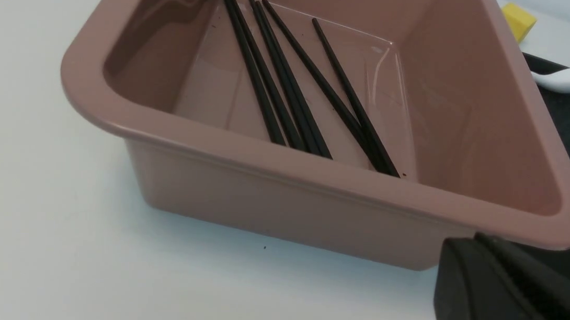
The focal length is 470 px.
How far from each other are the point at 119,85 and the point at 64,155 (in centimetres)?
7.9

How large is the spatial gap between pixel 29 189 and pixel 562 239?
0.239m

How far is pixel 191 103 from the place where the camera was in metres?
0.304

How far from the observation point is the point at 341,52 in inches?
15.78

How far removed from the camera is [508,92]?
27.0 centimetres

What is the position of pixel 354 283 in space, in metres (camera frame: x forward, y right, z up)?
(0.252, 0.037, -0.066)

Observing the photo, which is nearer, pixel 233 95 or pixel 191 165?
pixel 191 165

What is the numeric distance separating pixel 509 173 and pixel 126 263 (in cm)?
19.5

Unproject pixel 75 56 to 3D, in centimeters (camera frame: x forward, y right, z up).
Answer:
(17.4, -7.6, 3.8)

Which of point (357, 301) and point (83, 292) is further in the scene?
point (357, 301)

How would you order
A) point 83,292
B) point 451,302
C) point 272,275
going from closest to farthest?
1. point 451,302
2. point 83,292
3. point 272,275

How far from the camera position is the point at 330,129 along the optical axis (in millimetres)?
330

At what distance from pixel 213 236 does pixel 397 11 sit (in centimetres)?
27.8

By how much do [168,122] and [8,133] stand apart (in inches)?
5.27

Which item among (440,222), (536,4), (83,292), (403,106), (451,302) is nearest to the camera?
(451,302)

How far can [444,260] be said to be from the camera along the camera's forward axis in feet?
0.364

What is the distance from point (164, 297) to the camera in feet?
0.711

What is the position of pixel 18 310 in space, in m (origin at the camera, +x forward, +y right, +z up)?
(0.195, -0.109, -0.061)

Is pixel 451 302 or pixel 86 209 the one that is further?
pixel 86 209

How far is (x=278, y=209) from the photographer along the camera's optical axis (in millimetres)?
217

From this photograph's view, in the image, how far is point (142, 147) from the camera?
0.615 ft

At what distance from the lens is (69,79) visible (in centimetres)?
16.5

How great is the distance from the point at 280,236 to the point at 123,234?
0.254 ft
